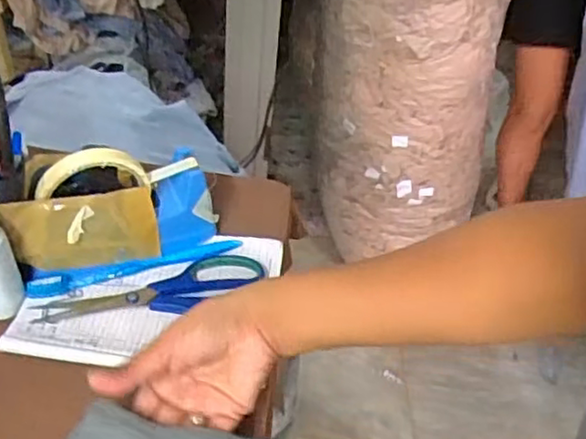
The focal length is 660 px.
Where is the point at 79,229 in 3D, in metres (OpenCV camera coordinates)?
(-0.169, 0.008, 0.515)

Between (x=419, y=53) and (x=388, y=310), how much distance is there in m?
0.936

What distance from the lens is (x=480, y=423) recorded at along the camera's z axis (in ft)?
4.680

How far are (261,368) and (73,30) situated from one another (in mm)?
1526

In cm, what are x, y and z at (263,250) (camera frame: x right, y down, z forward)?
(-2.7, 2.9, 59.4)

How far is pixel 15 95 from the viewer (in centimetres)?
87.6

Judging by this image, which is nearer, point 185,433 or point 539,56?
point 185,433

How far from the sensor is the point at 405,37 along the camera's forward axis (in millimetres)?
1247

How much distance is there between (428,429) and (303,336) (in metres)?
1.106

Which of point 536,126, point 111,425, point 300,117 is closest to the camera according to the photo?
point 111,425

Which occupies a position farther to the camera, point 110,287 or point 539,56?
point 539,56

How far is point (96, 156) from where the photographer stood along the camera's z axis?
50.8 centimetres

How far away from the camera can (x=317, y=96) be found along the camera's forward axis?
2.015m

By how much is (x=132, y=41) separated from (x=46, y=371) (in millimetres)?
1494

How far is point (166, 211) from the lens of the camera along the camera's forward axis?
55.8 centimetres

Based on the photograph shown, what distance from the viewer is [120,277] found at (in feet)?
1.824

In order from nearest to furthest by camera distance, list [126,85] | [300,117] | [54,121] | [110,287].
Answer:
[110,287] < [54,121] < [126,85] < [300,117]

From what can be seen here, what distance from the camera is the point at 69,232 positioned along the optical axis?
0.514m

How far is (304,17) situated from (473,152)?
1.985 ft

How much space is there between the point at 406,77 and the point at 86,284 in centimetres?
89.6

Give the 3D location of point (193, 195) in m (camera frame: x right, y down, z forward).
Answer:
(-0.084, -0.020, 0.553)

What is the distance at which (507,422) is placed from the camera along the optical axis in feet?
4.669

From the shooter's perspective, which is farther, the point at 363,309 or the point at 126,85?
the point at 126,85
